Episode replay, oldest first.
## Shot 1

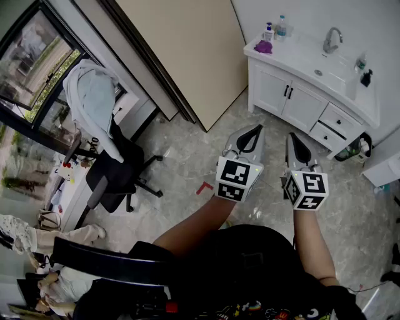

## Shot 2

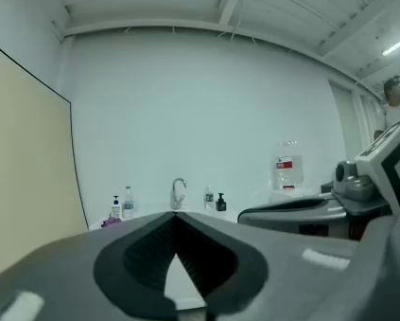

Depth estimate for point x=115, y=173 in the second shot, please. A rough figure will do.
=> 1.1 m
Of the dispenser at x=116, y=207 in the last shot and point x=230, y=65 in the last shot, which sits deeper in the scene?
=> Point x=230, y=65 in the last shot
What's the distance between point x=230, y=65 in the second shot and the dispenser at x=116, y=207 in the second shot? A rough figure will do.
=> 1.8 m
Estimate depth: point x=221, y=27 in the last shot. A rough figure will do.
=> 1.3 m
